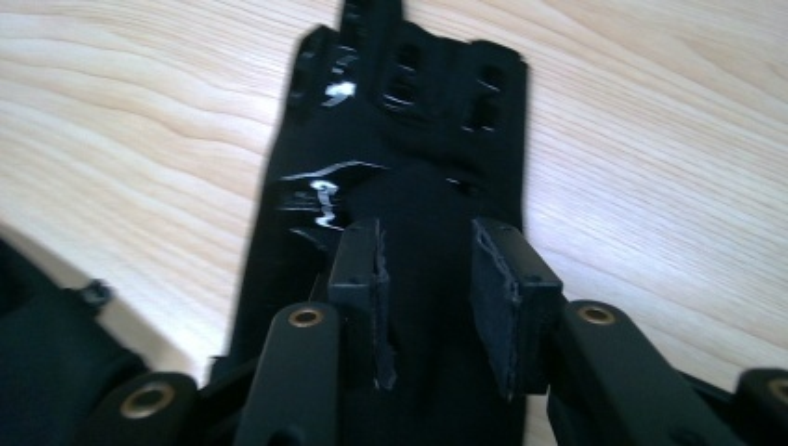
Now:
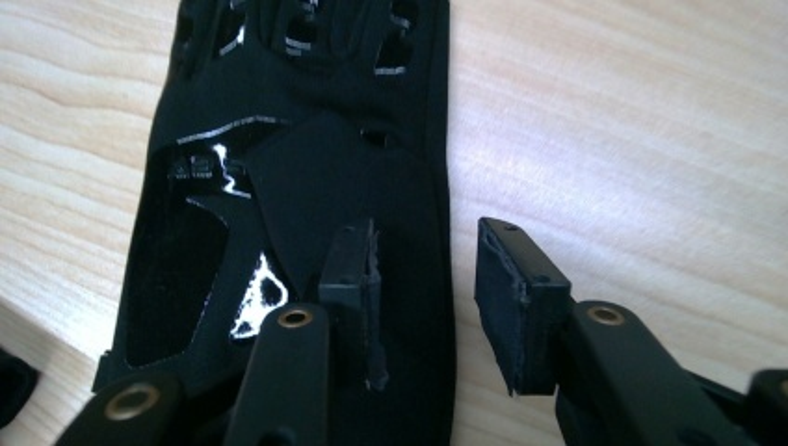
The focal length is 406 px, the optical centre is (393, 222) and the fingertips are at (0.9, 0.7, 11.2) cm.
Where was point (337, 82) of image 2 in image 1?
[430, 136]
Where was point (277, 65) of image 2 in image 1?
[378, 118]
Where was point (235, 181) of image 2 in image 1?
[335, 216]
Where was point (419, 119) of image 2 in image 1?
[501, 174]
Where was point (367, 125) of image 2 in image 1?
[457, 176]
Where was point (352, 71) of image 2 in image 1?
[444, 127]
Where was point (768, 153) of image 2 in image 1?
out of view
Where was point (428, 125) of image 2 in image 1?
[509, 179]
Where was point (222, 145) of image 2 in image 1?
[326, 184]
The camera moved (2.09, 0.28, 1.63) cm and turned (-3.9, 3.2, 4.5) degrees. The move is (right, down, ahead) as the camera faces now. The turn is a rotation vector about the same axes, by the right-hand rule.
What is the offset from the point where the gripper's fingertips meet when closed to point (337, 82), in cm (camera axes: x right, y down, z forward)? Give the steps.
In image 1: (430, 136)
Lens distortion: small
With the camera's turn undone = (430, 136) rotated by (3.9, -3.2, -4.5) degrees = (400, 105)
Parallax in x = 400 - 337 = 63 px
Pixels from centre = 400 - 393 = 7 px
Depth = (focal length × move right - pixels from centre × move ahead) / parallax = (406 × 2.09 - 7 × 1.63) / 63 = (848.54 - 11.41) / 63 = 837.13 / 63 = 13.3 cm
Right of the camera = (x - centre x) × depth / focal length = (337 - 393) × 13.3 / 406 = -1.8 cm
Down from the camera = (y - centre y) × depth / focal length = (82 - 222) × 13.3 / 406 = -4.6 cm
From the fingertips = (right, down, depth) - fingertips = (-1.8, -4.6, 13.3) - (0.9, 0.7, 11.2) = (-2.7, -5.3, 2.1) cm
If I closed now, would that point be between the fingertips? no
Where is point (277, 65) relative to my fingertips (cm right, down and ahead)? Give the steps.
In image 1: (378, 118)
Lens distortion: small
With the camera's turn undone = (378, 118) rotated by (3.9, -3.2, -4.5) degrees = (345, 90)
Parallax in x = 345 - 277 = 68 px
Pixels from centre = 345 - 393 = -48 px
Depth = (focal length × move right - pixels from centre × move ahead) / parallax = (406 × 2.09 - (-48) × 1.63) / 68 = (848.54 - (-78.24)) / 68 = 926.78 / 68 = 13.6 cm
Right of the camera = (x - centre x) × depth / focal length = (277 - 393) × 13.6 / 406 = -3.9 cm
Down from the camera = (y - centre y) × depth / focal length = (65 - 222) × 13.6 / 406 = -5.3 cm
From the fingertips = (right, down, depth) - fingertips = (-3.9, -5.3, 13.6) - (0.9, 0.7, 11.2) = (-4.8, -6.0, 2.4) cm
If I closed now, would that point be between the fingertips? no
